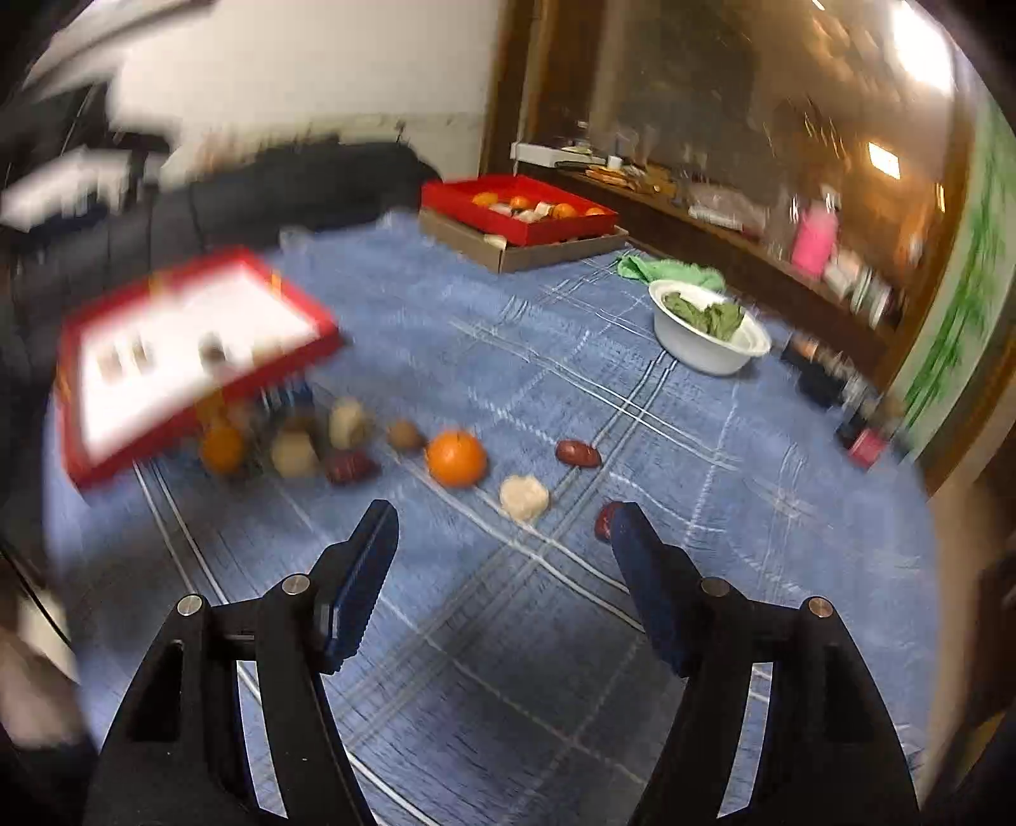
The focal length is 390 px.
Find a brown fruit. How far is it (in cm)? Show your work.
Location: (573, 451)
Edges: (556, 448), (601, 459)
Apparent size = sqrt((601 - 556)^2 + (459 - 448)^2) = 46 px
Actual size: about 3.1 cm
Depth = focal length * actual size / apparent size = 390 * 3.1 / 46 = 26.3 cm
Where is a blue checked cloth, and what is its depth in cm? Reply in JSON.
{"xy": [506, 689], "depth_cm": 14.8}
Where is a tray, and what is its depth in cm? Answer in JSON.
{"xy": [449, 199], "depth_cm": 52.3}
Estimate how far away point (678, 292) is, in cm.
40.8
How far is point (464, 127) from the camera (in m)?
1.376
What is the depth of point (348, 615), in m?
0.070
